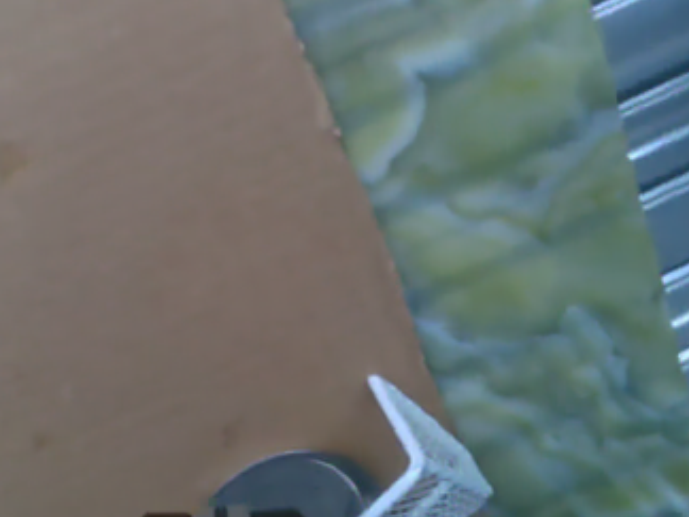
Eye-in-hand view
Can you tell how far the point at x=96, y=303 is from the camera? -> 13.0 inches
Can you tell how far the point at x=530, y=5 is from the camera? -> 13.2 inches
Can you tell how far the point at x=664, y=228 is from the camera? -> 15.3 inches
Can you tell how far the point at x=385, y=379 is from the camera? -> 14.7 inches
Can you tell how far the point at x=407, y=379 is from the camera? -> 14.9 inches
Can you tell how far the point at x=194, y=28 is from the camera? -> 11.9 inches
